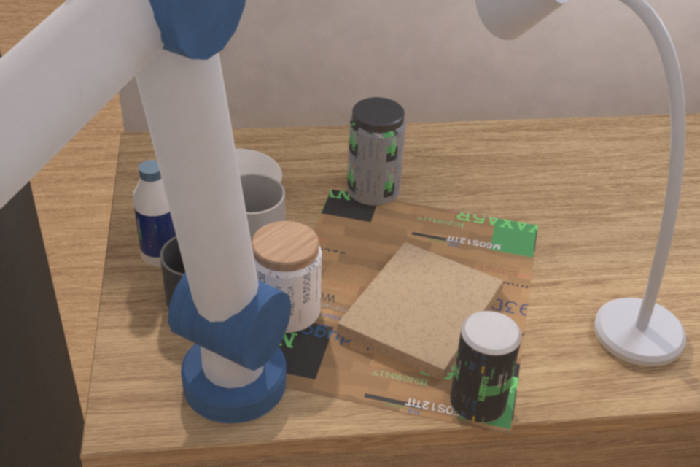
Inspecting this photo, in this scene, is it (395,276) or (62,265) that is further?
(62,265)

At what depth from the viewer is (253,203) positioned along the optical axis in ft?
4.286

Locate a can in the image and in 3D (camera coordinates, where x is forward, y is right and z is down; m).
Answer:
(485, 366), at (1.004, 0.146, 0.144)

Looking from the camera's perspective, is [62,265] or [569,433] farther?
[62,265]

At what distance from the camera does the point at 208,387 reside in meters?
1.049

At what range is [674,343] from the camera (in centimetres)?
115.4

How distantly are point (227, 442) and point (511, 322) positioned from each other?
0.342 metres

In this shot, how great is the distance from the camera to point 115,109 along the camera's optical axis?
314.6 centimetres

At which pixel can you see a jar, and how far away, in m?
(291, 268), 1.095 m

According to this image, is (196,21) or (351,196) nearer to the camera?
(196,21)

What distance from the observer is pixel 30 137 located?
612 mm

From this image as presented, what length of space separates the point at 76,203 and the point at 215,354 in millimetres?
1864

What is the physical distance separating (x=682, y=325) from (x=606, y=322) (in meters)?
0.098

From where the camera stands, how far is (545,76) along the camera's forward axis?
5.432ft

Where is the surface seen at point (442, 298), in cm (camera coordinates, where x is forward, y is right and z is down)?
(119.6, 11.9, 8.4)

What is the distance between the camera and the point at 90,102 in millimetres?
646

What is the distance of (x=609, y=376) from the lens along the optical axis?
113.2 centimetres

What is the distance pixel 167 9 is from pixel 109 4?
40 millimetres

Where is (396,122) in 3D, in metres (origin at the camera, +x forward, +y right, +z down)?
(1.286, 0.064, -0.153)
